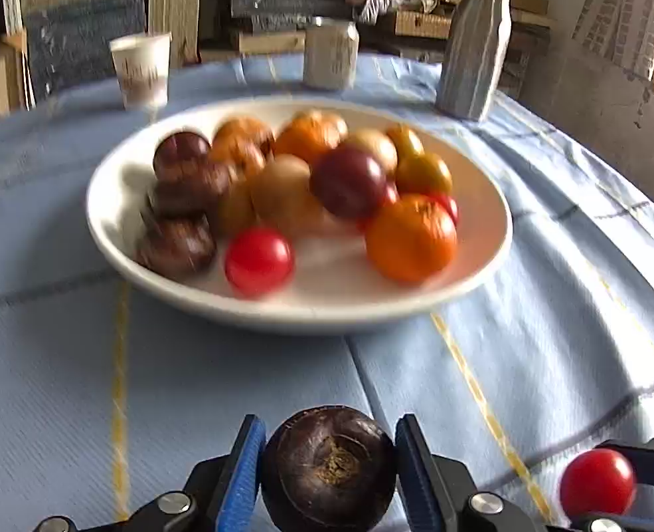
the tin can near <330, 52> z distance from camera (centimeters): 45
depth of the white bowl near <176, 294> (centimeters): 15
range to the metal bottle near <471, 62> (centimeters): 42
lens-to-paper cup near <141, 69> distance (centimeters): 38
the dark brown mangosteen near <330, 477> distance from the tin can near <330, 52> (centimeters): 47
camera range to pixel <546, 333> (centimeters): 20
